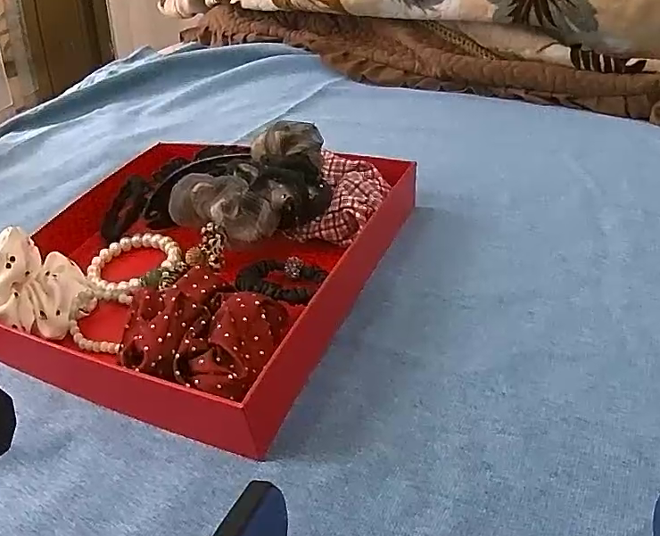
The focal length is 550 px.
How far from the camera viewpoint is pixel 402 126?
535 millimetres

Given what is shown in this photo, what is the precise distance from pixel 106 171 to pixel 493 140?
0.38 m

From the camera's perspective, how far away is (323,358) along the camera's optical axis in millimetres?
277

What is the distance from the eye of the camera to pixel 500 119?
53.8 centimetres

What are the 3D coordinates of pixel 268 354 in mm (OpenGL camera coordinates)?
(-29, -39, -251)

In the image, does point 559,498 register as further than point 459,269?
No

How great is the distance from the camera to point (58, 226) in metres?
0.38

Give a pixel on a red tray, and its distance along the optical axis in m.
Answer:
(121,379), 0.236 m

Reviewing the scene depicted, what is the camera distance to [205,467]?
8.90 inches

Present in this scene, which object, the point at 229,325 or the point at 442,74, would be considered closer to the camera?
the point at 229,325

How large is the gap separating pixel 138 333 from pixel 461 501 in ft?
0.54

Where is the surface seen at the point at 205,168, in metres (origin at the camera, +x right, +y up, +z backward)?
(-0.095, 0.075, -0.400)

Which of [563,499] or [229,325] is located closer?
[563,499]

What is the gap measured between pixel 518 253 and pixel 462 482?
178 millimetres

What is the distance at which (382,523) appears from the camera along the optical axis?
193mm

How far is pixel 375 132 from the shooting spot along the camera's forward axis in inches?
20.61

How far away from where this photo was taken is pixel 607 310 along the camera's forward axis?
0.28 m

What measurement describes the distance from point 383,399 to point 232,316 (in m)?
0.08
